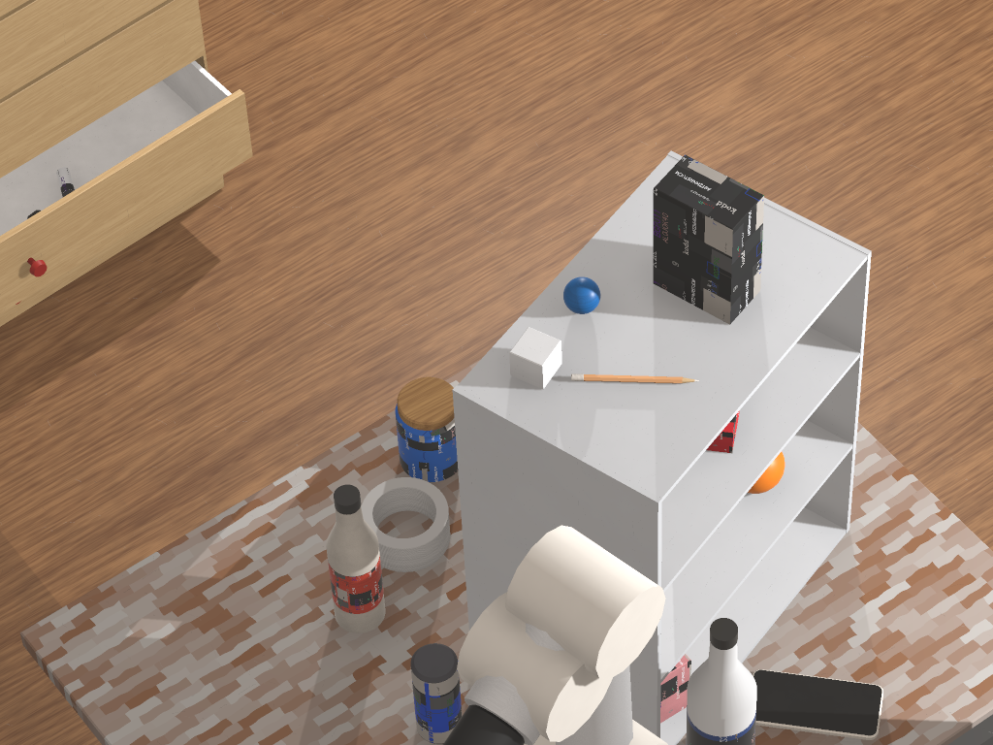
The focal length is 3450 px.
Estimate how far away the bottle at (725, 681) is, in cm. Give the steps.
Real span ≈ 7.1 cm
Edges: (688, 681), (754, 681)
Span in pixels = 754 - 688 = 66 px
Depth = focal length × real span / span in pixels = 3450 × 7.1 / 66 = 371.1 cm
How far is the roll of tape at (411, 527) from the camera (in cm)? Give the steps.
Real span ≈ 11.5 cm
Edges: (393, 479), (426, 567)
Span in pixels = √((426 - 393)² + (567 - 479)²) = 94 px
Depth = focal length × real span / span in pixels = 3450 × 11.5 / 94 = 422.1 cm
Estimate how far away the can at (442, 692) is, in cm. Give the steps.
Real span ≈ 5.2 cm
Edges: (413, 695), (459, 691)
Span in pixels = √((459 - 413)² + (695 - 691)²) = 46 px
Depth = focal length × real span / span in pixels = 3450 × 5.2 / 46 = 390.0 cm
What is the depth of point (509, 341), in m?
3.652
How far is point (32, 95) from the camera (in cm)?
519.4
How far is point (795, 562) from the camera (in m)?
4.075
